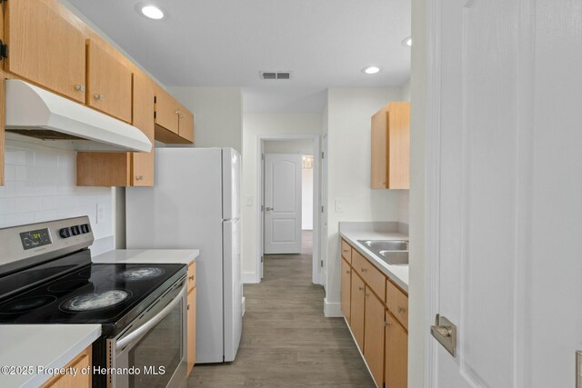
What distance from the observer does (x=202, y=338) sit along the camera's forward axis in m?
2.33

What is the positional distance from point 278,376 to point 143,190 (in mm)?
1684

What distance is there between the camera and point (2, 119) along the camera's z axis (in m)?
1.00

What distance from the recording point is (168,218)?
2.30 metres

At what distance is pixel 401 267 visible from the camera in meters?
1.72

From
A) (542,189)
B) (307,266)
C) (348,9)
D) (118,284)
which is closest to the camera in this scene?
(542,189)

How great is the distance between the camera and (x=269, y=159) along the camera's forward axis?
5.98m

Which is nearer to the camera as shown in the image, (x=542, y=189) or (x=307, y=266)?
(x=542, y=189)

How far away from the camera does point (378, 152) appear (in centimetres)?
289

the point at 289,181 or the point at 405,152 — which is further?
the point at 289,181

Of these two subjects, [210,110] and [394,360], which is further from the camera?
[210,110]

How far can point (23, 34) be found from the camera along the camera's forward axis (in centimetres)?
110

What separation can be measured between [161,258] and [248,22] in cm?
164

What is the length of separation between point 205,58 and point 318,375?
261cm

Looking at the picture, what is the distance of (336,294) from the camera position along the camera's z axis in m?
3.28

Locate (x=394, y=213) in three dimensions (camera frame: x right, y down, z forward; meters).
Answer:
(1.09, 0.20, 3.22)

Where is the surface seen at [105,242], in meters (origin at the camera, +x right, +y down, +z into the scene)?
(-1.31, 0.34, 2.15)

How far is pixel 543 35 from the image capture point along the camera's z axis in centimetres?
52

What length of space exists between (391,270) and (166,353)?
127 centimetres

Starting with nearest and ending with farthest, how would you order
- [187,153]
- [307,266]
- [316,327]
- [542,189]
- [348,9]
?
1. [542,189]
2. [348,9]
3. [187,153]
4. [316,327]
5. [307,266]

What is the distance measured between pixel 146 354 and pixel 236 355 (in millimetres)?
1251

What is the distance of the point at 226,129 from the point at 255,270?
2.02 meters

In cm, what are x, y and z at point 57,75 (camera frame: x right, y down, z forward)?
(-96, -49, 126)
